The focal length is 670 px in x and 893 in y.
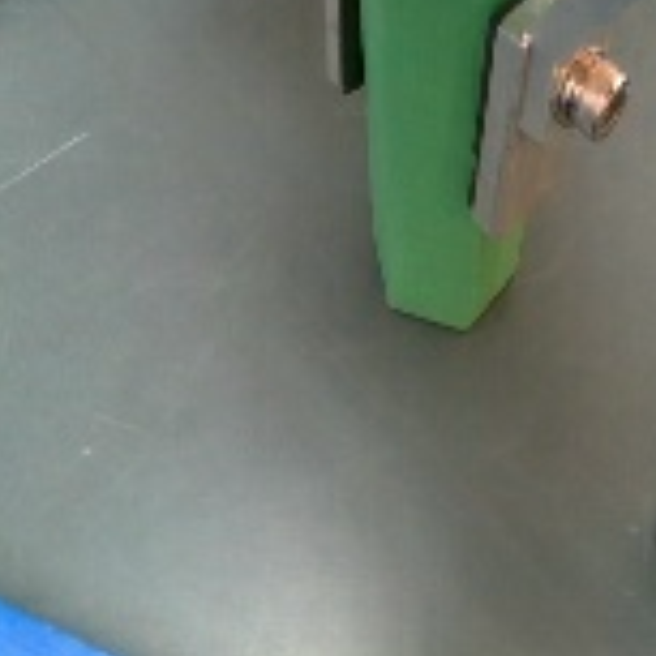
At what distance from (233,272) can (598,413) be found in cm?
10.1

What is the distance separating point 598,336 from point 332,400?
2.77 inches

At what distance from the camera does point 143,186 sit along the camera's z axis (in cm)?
20.4

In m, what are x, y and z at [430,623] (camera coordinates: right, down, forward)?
(0.023, 0.049, 0.150)

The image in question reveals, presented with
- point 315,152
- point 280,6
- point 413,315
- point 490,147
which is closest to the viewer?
point 490,147

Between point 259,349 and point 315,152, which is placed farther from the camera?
point 315,152

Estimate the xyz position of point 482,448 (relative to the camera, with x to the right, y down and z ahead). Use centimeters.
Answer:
(3.8, 2.2, 16.3)

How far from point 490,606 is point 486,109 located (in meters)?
0.082

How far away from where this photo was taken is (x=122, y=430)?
175 millimetres

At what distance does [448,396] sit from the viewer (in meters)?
0.169

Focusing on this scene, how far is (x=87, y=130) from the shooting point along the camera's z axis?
21.4 centimetres

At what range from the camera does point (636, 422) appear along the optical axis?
162mm

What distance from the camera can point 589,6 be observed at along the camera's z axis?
98mm

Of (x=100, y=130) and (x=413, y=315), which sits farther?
(x=100, y=130)

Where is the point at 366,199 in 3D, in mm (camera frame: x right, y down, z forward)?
(12, -28, 195)

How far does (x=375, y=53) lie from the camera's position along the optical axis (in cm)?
12.5

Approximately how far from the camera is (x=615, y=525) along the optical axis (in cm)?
15.3

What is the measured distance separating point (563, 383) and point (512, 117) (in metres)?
0.072

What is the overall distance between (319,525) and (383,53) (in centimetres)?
8.3

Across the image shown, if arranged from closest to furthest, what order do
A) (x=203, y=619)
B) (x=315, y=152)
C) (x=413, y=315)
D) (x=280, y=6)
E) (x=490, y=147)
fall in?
(x=490, y=147), (x=203, y=619), (x=413, y=315), (x=315, y=152), (x=280, y=6)

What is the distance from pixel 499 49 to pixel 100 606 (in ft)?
0.408

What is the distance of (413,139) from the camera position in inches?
5.28
